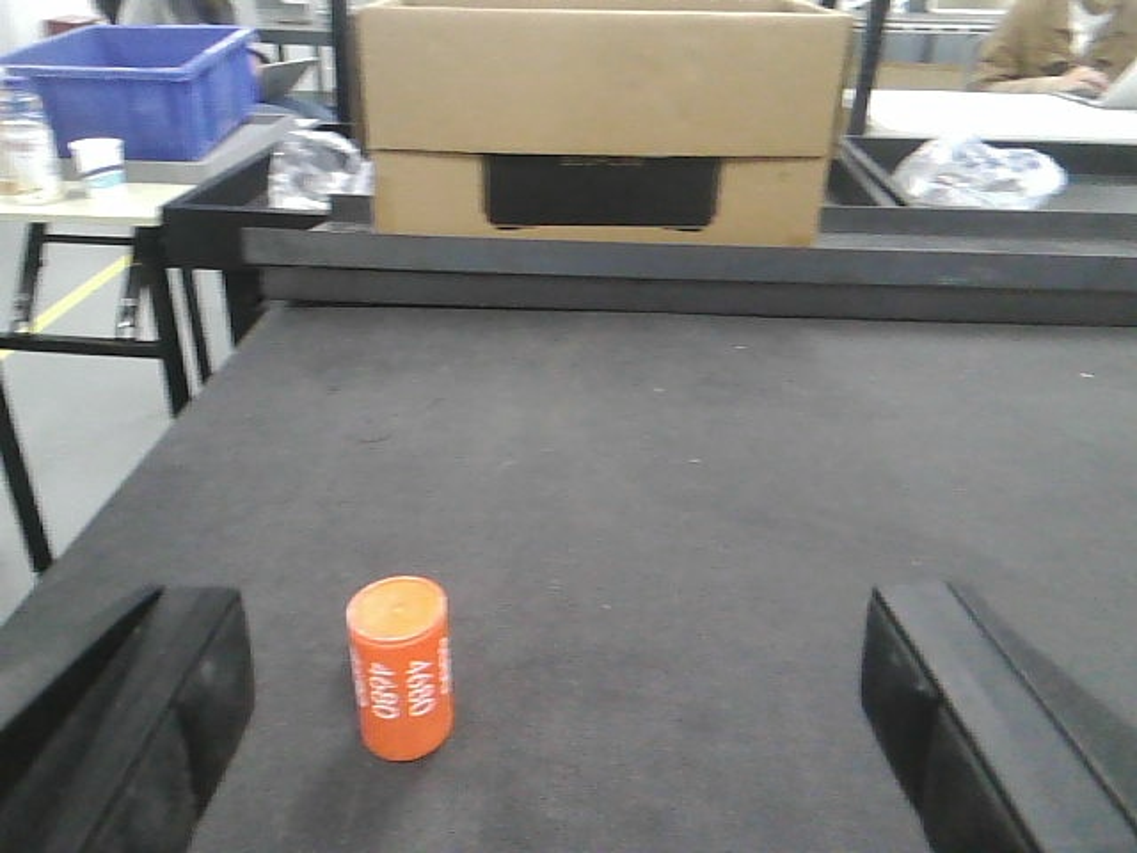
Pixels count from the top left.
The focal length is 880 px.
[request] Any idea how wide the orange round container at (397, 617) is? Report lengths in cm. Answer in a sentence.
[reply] In reality, the orange round container at (397, 617) is 4.5 cm wide.
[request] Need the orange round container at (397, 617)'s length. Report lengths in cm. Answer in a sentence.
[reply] The span of the orange round container at (397, 617) along its longest direction is 8.8 cm.
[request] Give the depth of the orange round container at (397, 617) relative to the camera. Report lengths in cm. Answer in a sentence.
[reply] The range from the camera to the orange round container at (397, 617) is 41.8 cm.
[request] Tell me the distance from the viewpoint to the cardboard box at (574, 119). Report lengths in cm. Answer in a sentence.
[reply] The cardboard box at (574, 119) appears at a camera distance of 86.6 cm.
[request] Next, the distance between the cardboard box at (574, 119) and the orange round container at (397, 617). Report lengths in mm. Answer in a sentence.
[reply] The cardboard box at (574, 119) and the orange round container at (397, 617) sit about 590 mm from each other.
